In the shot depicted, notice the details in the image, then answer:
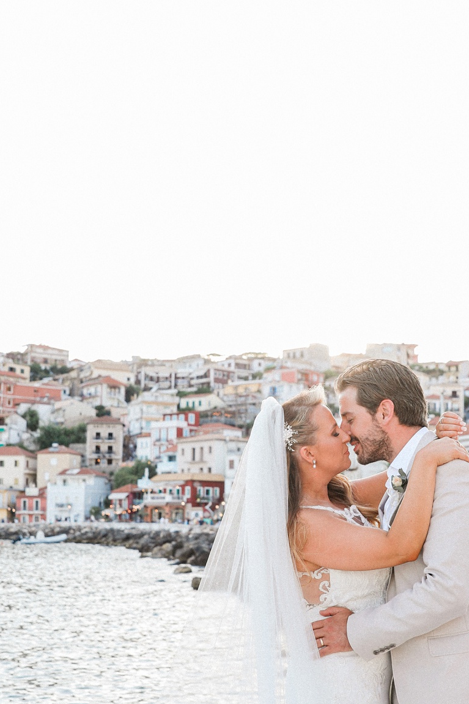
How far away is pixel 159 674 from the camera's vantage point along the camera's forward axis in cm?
1535

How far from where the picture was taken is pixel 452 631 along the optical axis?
2.25 metres

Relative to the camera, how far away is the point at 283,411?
8.29ft

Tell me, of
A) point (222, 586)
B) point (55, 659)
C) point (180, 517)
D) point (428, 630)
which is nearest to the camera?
point (428, 630)

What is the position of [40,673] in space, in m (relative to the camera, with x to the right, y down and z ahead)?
(-3.41, 5.66, 15.54)

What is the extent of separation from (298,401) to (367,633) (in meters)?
0.68

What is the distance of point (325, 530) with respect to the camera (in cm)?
235

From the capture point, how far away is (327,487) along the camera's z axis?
8.45 ft

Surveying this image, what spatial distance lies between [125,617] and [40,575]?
1686 cm

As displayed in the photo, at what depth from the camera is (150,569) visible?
1709 inches

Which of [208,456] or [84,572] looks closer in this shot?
[84,572]

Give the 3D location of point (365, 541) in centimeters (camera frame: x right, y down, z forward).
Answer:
(34, 50, 229)

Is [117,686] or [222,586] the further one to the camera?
[117,686]

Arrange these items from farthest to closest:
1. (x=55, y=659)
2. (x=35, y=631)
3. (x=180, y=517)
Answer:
(x=180, y=517), (x=35, y=631), (x=55, y=659)

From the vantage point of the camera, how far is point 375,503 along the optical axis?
2.85 metres

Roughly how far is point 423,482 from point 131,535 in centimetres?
6559

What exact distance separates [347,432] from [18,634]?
2011 centimetres

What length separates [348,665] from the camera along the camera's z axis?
2317mm

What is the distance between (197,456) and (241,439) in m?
5.29

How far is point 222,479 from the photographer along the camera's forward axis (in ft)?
245

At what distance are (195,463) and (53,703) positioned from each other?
6351 cm

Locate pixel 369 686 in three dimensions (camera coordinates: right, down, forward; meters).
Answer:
(0.36, 0.90, 2.32)

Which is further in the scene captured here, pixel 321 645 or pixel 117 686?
pixel 117 686
